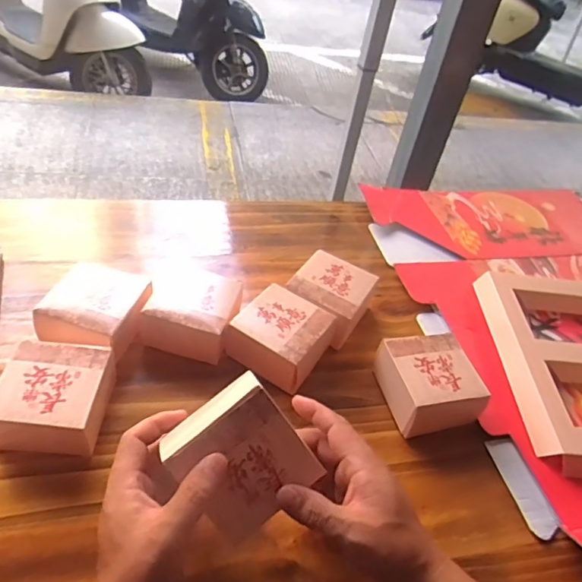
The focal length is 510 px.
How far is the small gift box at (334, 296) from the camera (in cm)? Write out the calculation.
Edges: (378, 277), (332, 347)
Actual span ≈ 10.1 cm
Span in the image = √((378 − 332)² + (347 − 277)²) = 84 px
Distance from the camera = focal length × actual span / span in the image = 510 × 10.1 / 84 = 61.3 cm
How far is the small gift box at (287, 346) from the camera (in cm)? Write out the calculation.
Edges: (241, 309), (318, 360)
Actual span ≈ 10.1 cm
Span in the image = √((318 − 241)² + (360 − 309)²) = 92 px
Distance from the camera = focal length × actual span / span in the image = 510 × 10.1 / 92 = 56.0 cm
